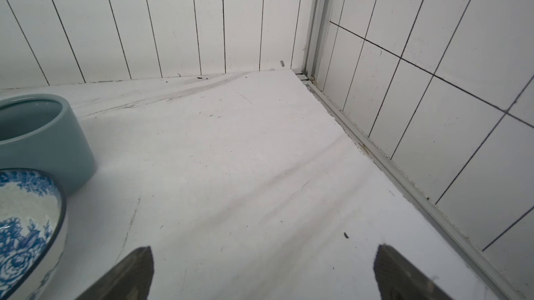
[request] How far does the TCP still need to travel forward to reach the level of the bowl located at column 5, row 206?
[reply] Approx. 7.8 centimeters
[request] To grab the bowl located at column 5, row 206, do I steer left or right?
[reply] Left
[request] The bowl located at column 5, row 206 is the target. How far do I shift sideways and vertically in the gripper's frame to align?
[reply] Left by 21.5 centimeters, down by 4.8 centimeters
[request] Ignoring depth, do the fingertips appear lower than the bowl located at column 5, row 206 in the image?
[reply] Yes
